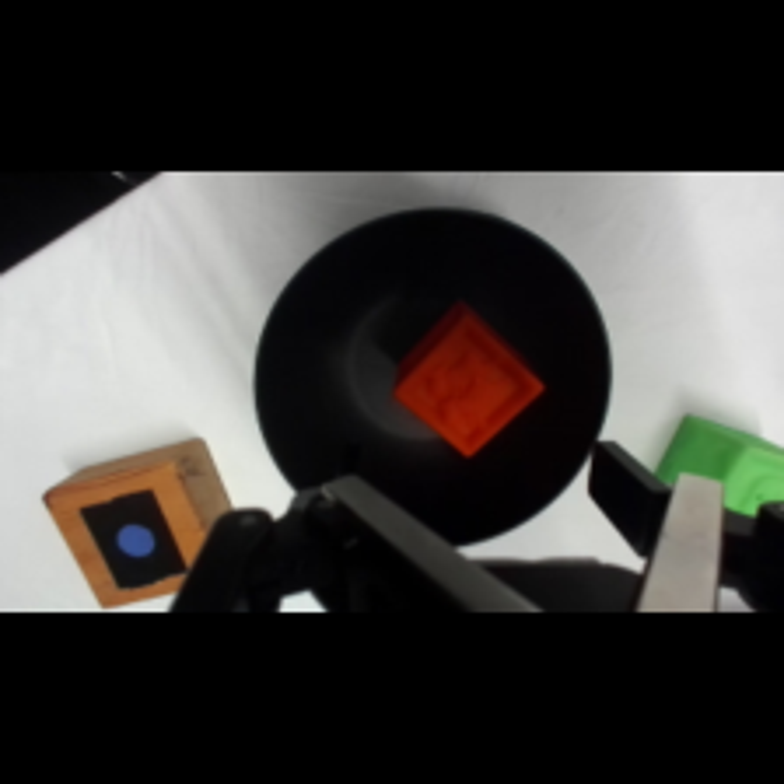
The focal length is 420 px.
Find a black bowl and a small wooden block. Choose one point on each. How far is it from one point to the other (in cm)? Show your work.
Black bowl: pixel (334, 348), depth ≈ 25.0 cm
Small wooden block: pixel (176, 491), depth ≈ 24.9 cm
Offset across the image ≈ 12.6 cm
Depth offset = 25.0 - 24.9 = 0.1 cm
Total distance = √(offset across the image² + depth offset²) = √(12.6² + 0.1²) = 12.6 cm
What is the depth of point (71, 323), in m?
0.259
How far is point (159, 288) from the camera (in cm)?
25.3
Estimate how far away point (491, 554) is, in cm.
29.8
